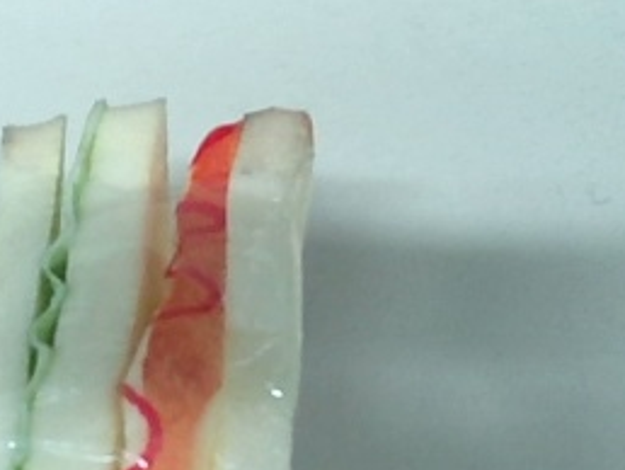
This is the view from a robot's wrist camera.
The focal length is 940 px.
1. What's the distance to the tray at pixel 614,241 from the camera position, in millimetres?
263 millimetres
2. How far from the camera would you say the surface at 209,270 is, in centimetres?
12 centimetres
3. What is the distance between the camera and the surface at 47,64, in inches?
9 inches
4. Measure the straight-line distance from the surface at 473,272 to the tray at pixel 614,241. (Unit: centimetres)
4 centimetres
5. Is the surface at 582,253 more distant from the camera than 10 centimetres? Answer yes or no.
Yes
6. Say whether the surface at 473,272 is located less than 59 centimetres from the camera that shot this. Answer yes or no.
Yes
